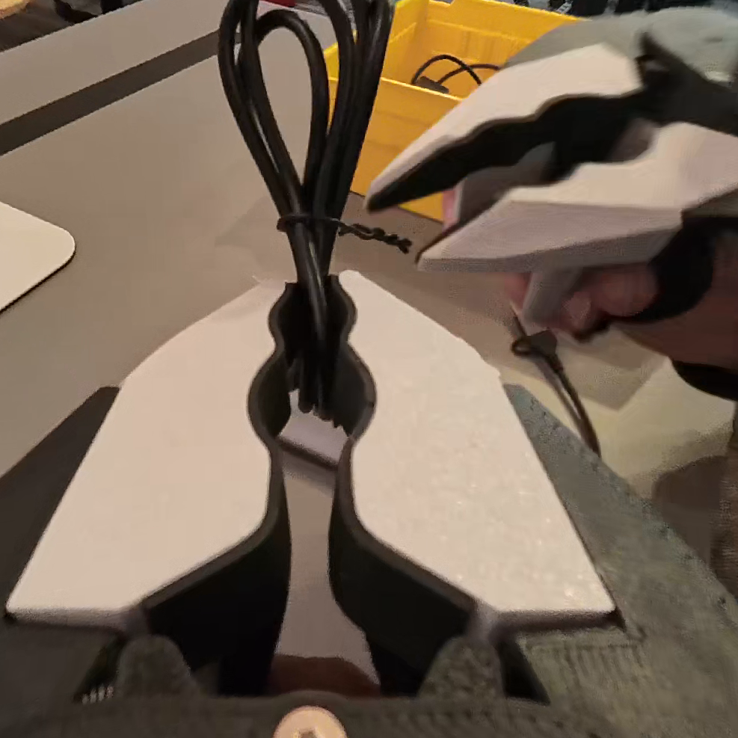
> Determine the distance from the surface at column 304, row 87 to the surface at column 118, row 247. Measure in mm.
304
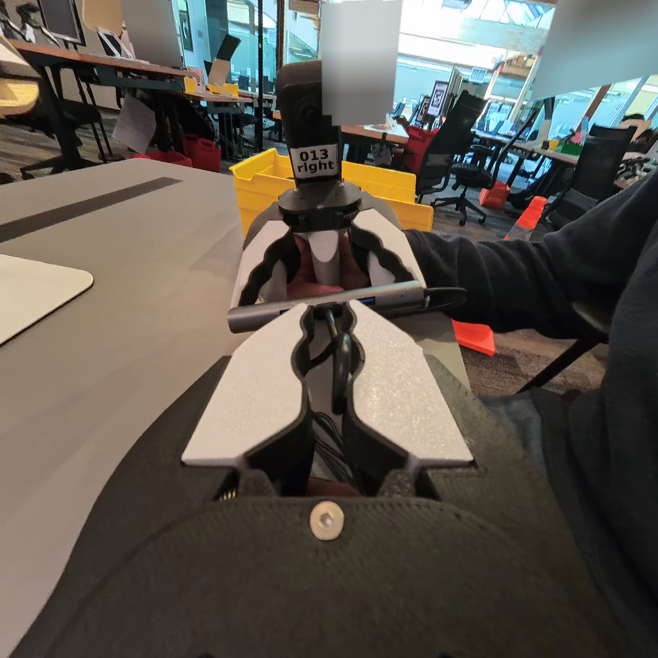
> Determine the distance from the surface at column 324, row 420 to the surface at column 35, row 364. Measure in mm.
236
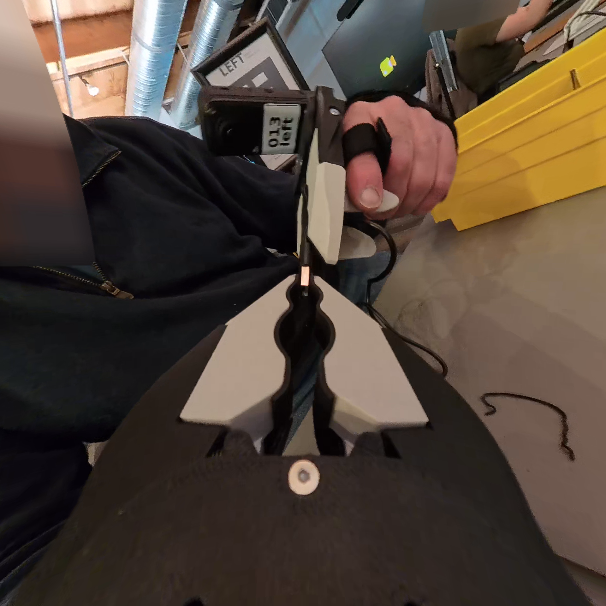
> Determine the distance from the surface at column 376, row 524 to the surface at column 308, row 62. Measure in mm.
5706
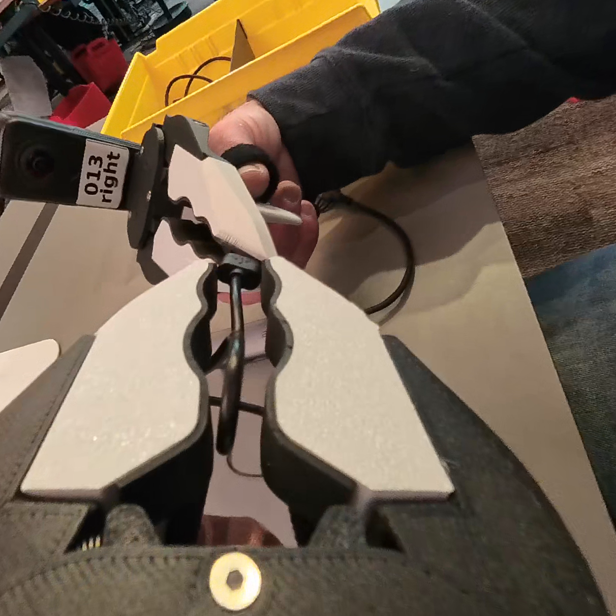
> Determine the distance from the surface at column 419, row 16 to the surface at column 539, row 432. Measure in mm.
253
